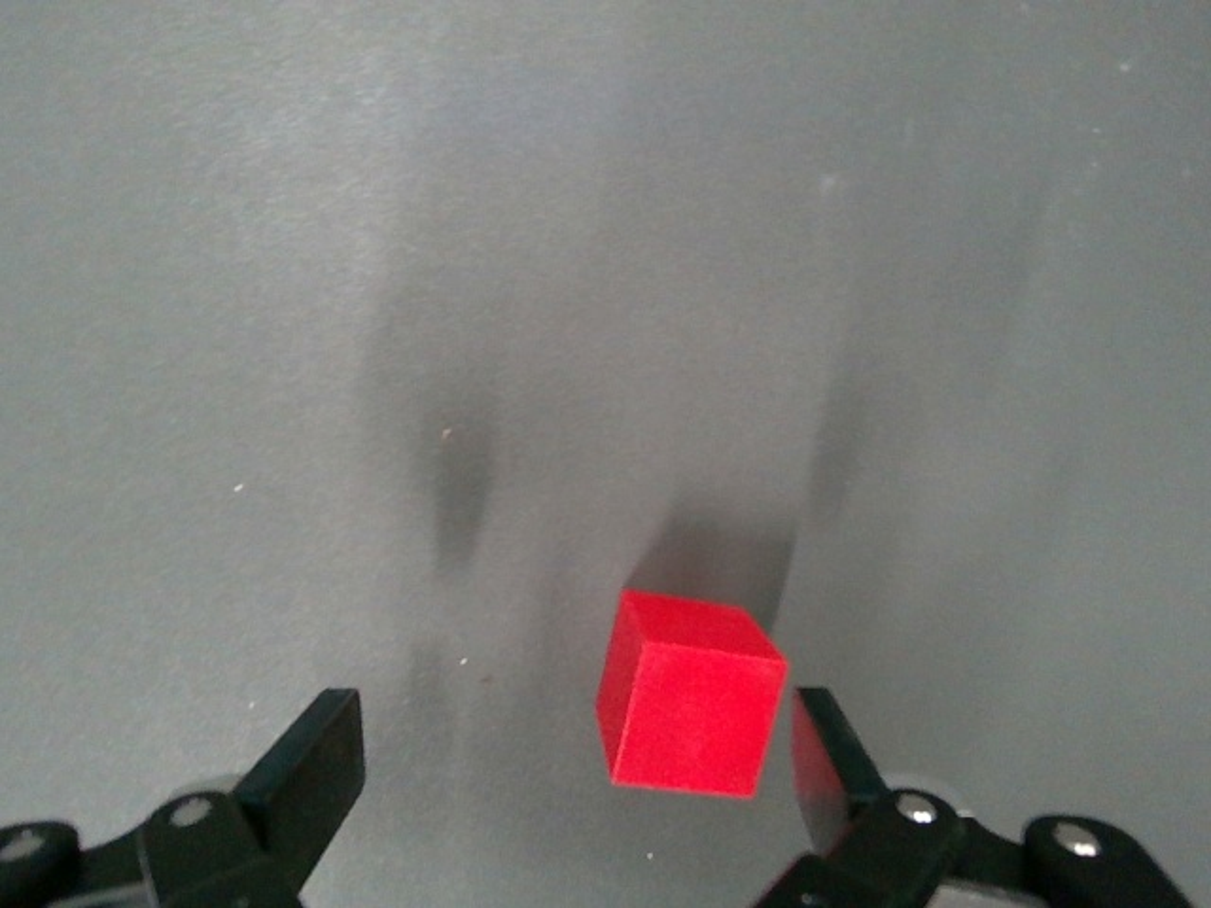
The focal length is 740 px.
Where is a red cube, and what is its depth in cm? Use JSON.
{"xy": [695, 672], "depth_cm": 15.8}
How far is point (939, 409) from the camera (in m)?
0.194
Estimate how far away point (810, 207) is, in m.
0.181
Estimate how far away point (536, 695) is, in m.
0.191
